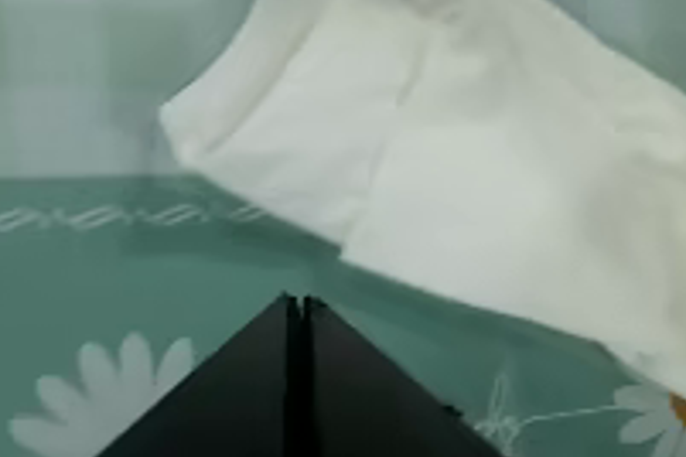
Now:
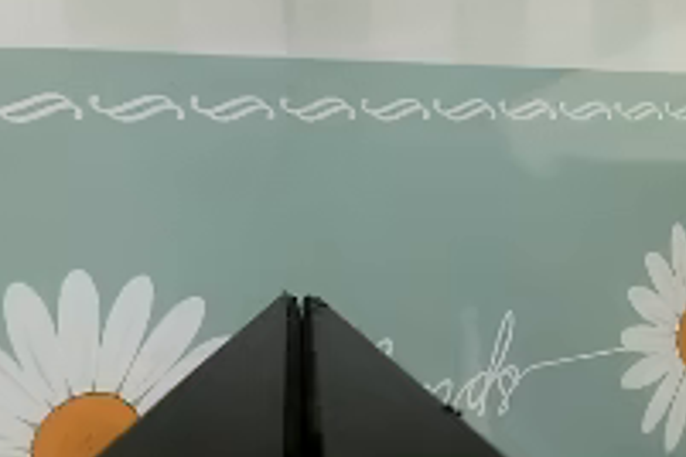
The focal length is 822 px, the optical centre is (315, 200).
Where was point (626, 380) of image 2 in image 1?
[623, 435]
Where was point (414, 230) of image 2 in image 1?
[414, 299]
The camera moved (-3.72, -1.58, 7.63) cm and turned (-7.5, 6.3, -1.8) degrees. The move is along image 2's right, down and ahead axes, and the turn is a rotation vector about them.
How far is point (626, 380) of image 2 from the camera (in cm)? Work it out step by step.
Same point in image 1: (623, 435)
Lens distortion: small
Corrected for the turn = (623, 435) rotated by (7.5, -6.3, 1.8) degrees = (511, 324)
Shift in x = 511 - 626 = -115 px
Pixels from centre = 511 - 315 = 196 px
Depth = (focal length * move right - pixels from centre * move ahead) / shift = (822 * (-3.72) - 196 * 7.63) / (-115) = (-3057.84 - 1495.48) / (-115) = -4553.32 / (-115) = 39.6 cm
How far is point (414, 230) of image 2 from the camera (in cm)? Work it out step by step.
Same point in image 1: (414, 299)
Lens distortion: small
Corrected for the turn = (414, 299) rotated by (7.5, -6.3, 1.8) degrees = (321, 192)
Shift in x = 321 - 414 = -93 px
Pixels from centre = 321 - 315 = 6 px
Depth = (focal length * move right - pixels from centre * move ahead) / shift = (822 * (-3.72) - 6 * 7.63) / (-93) = (-3057.84 - 45.78) / (-93) = -3103.62 / (-93) = 33.4 cm
